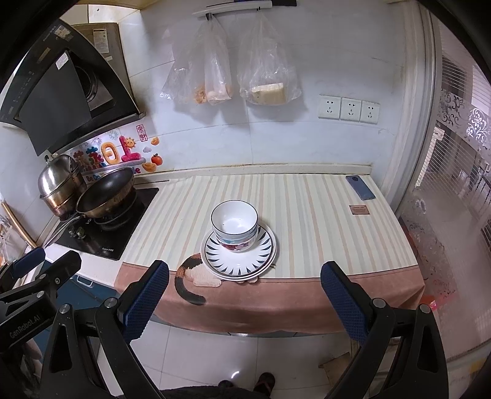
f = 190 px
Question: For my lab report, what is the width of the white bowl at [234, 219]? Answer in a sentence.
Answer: Side to side, the width of the white bowl at [234, 219] is about 11.2 cm.

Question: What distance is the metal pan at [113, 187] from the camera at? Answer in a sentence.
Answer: Along the camera's viewing axis, the metal pan at [113, 187] is 70.6 cm out.

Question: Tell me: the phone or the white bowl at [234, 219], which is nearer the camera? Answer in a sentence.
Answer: Checking the phone against the white bowl at [234, 219], the one with less depth is the white bowl.

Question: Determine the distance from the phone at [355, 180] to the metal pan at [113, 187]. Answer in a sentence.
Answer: Going straight from the phone at [355, 180] to the metal pan at [113, 187] covers 105.8 cm.

